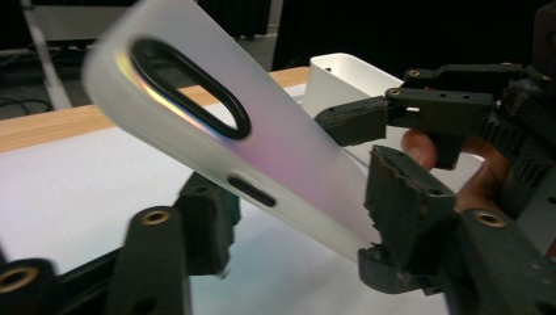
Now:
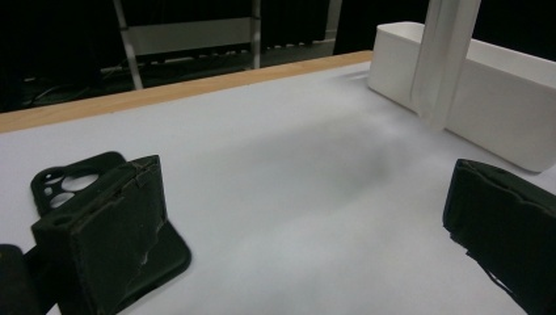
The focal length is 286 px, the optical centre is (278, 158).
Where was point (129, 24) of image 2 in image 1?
[35, 3]
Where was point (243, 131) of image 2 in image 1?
[161, 182]
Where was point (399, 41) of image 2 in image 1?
[332, 79]
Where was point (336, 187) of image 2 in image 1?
[262, 254]
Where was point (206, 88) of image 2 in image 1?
hidden
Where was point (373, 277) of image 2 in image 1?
out of view
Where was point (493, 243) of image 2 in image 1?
on the gripper
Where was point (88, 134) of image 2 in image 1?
out of view
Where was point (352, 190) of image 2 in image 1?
[279, 258]
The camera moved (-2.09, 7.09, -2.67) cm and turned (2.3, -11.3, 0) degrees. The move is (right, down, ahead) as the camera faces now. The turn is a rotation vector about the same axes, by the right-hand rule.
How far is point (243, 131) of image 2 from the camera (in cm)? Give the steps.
In image 1: (161, 182)
Lens distortion: small
With the camera's turn undone = (161, 182) rotated by (-2.3, 11.3, 0) degrees = (222, 192)
Parallax in y = 192 - 131 = 61 px
Pixels from centre = 192 - 158 = 34 px
Depth = (focal length * move down - pixels from centre * move ahead) / parallax = (286 * 7.09 - 34 * (-2.67)) / 61 = (2027.74 - (-90.78)) / 61 = 2118.52 / 61 = 34.7 cm
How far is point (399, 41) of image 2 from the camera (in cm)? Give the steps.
In image 1: (332, 79)
Lens distortion: small
With the camera's turn undone = (332, 79) rotated by (-2.3, 11.3, 0) degrees = (393, 87)
Parallax in y = 87 - 41 = 46 px
Pixels from centre = 87 - 158 = -71 px
Depth = (focal length * move down - pixels from centre * move ahead) / parallax = (286 * 7.09 - (-71) * (-2.67)) / 46 = (2027.74 - 189.57) / 46 = 1838.17 / 46 = 40.0 cm
